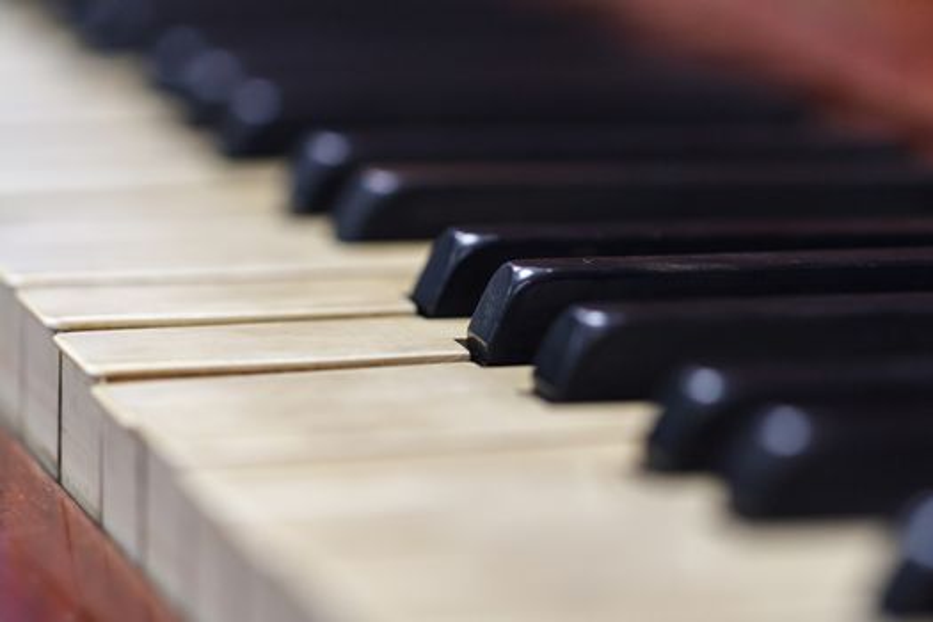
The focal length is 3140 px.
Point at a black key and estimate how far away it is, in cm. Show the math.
Location: (558, 146)
Opposite edges: (297, 157), (900, 146)
Span in pixels = √((900 - 297)² + (157 - 146)²) = 603 px
True span ≈ 7.6 cm
Distance = focal length · true span / span in pixels = 3140 · 7.6 / 603 = 39.6 cm
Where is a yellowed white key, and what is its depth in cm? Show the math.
Location: (320, 427)
Opposite edges: (107, 454), (645, 406)
Span in pixels = √((645 - 107)² + (454 - 406)²) = 540 px
True span ≈ 4.9 cm
Distance = focal length · true span / span in pixels = 3140 · 4.9 / 540 = 28.5 cm
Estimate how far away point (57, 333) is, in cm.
31.5
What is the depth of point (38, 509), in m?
0.305
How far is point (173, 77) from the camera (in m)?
0.449
